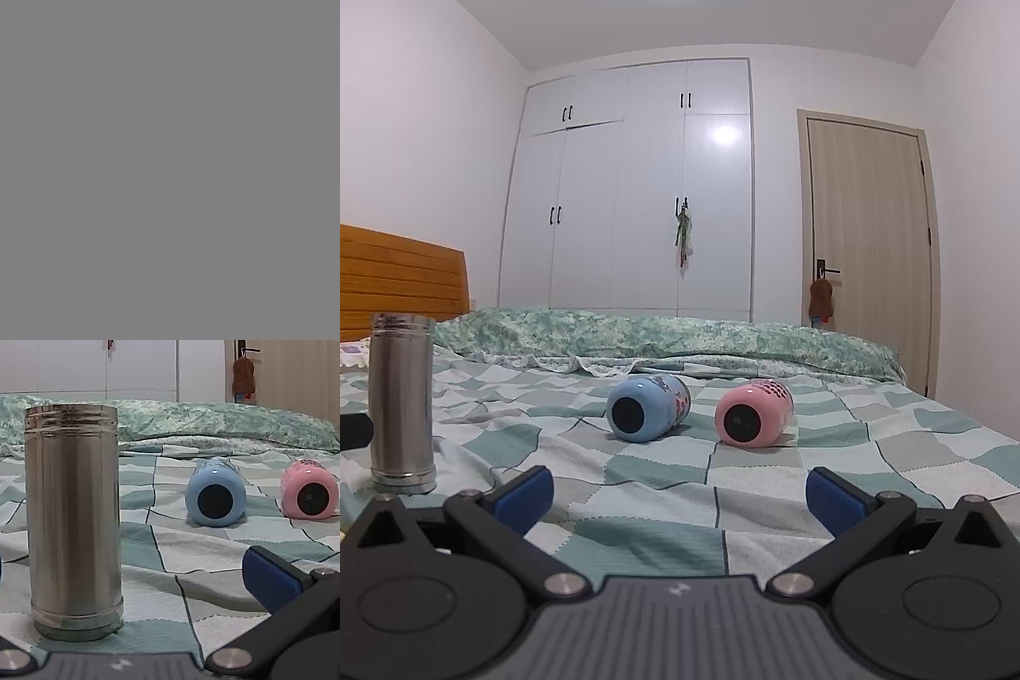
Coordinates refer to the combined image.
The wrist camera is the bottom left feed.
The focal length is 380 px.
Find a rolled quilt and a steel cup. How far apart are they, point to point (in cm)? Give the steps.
Rolled quilt: pixel (174, 419), depth ≈ 112.9 cm
Steel cup: pixel (74, 521), depth ≈ 22.1 cm
Difference across the image ≈ 23.7 cm
Depth difference = 112.9 - 22.1 = 90.8 cm
Straight-line distance = √(difference across the image² + depth difference²) = √(23.7² + 90.8²) = 93.8 cm
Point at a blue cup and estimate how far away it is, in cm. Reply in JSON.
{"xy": [215, 491], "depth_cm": 46.8}
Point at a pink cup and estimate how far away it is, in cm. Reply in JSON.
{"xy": [309, 491], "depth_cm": 46.1}
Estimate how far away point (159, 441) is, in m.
1.07
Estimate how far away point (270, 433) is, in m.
1.09
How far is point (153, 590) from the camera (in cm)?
29.3
